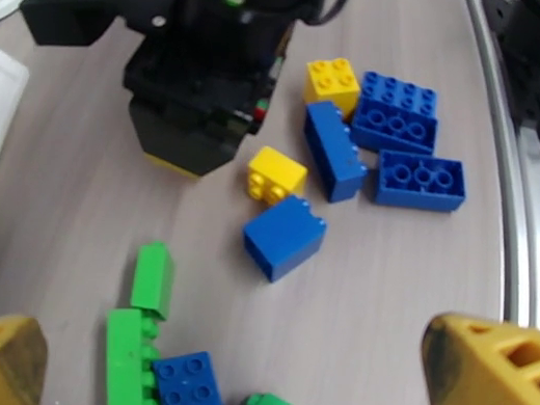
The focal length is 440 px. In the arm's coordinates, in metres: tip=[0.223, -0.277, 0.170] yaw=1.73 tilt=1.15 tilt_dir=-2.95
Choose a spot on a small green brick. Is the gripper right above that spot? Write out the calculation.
Small green brick: pixel (154, 268)
Going straight down, the gripper lands at: (248, 395)
Offset right in the image ≈ -0.051 m
Offset up in the image ≈ 0.071 m
Image right, in the arm's axes = (cos(yaw), sin(yaw)) = (cos(1.73), sin(1.73)) = (-0.159, 0.987)
Image up, in the arm's axes = (-sin(yaw), cos(yaw)) = (-0.987, -0.159)
Move = offset right * image right + offset up * image up = -0.051 * (-0.159, 0.987) + 0.071 * (-0.987, -0.159) = (-0.062, -0.062) m
New position = tip + move = (0.223, -0.277) + (-0.062, -0.062) = (0.161, -0.339) m
Distance to move = sqrt((-0.062)^2 + (-0.062)^2) = 0.088 m
Lined up (within 0.02 m)? 0.088 >= 0.02, so no
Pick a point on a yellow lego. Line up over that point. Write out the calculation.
Yellow lego: pixel (275, 177)
Going straight down, the gripper lands at: (248, 395)
Offset right in the image ≈ 0.021 m
Offset up in the image ≈ 0.128 m
Image right, in the arm's axes = (cos(yaw), sin(yaw)) = (cos(1.73), sin(1.73)) = (-0.159, 0.987)
Image up, in the arm's axes = (-sin(yaw), cos(yaw)) = (-0.987, -0.159)
Move = offset right * image right + offset up * image up = 0.021 * (-0.159, 0.987) + 0.128 * (-0.987, -0.159) = (-0.130, 0.000) m
New position = tip + move = (0.223, -0.277) + (-0.130, 0.000) = (0.093, -0.277) m
Distance to move = sqrt((-0.130)^2 + 0.000^2) = 0.130 m
Lined up already (within 0.02 m)? 0.130 >= 0.02, so no
